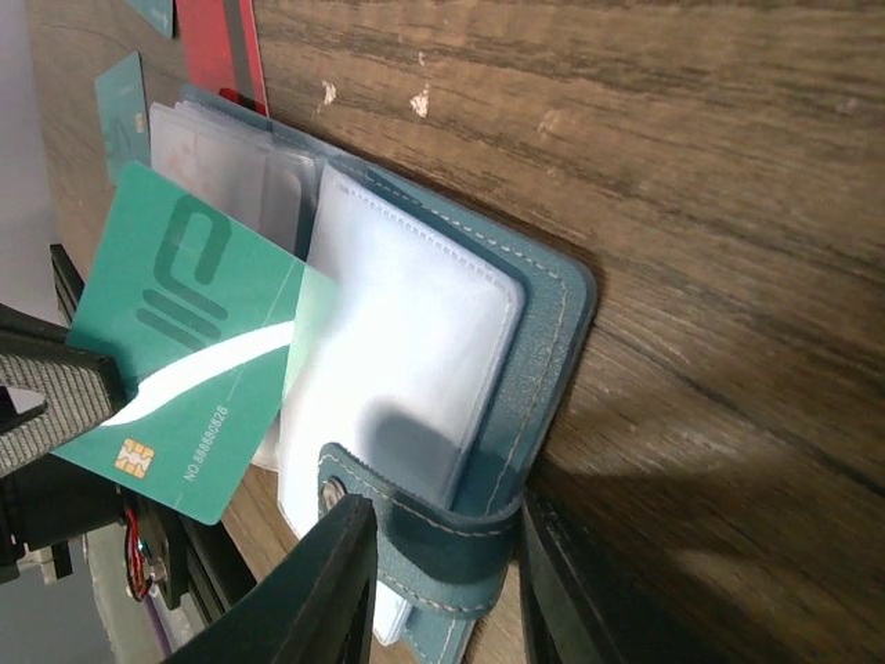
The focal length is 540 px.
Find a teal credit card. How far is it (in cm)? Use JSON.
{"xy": [208, 314], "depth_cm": 12.8}
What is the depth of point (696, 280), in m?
0.069
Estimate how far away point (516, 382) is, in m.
0.089
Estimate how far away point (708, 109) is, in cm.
6.5
